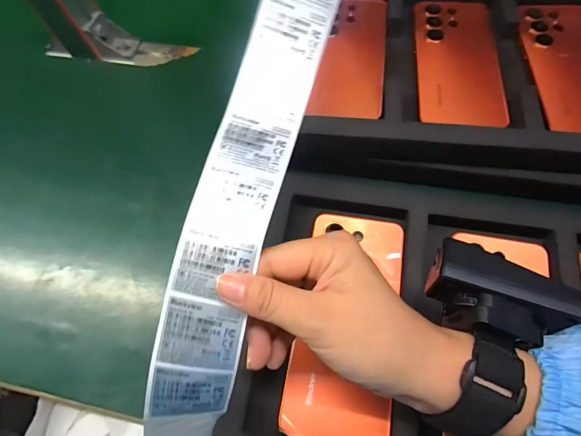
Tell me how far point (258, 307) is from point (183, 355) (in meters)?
0.05

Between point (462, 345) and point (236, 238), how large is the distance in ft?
0.40

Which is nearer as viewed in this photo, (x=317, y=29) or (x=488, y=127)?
(x=317, y=29)

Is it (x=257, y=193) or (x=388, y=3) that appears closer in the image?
(x=257, y=193)

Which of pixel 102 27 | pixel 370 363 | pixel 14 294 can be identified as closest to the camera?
pixel 370 363

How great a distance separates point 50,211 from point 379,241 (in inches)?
12.93

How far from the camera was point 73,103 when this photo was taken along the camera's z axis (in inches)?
17.53

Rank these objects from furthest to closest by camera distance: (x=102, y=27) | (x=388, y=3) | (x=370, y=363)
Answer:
1. (x=102, y=27)
2. (x=388, y=3)
3. (x=370, y=363)

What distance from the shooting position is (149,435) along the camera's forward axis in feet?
0.77

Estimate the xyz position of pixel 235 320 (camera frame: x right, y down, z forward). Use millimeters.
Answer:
(-28, 53, 193)

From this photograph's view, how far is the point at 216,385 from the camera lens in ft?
0.67

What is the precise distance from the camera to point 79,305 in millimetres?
329

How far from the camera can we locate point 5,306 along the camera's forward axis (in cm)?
33.9

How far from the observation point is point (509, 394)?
16.1cm

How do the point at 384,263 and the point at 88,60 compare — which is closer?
the point at 384,263

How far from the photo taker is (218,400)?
209 mm

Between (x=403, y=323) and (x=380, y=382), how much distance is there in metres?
0.03

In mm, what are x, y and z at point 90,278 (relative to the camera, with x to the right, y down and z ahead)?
(-178, 54, 342)

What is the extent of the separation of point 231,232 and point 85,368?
0.21 metres

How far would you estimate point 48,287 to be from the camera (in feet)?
1.12

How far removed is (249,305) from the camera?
17.8 centimetres

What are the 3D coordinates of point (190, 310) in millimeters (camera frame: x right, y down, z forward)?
(-51, 48, 194)

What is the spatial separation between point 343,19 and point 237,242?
0.984ft
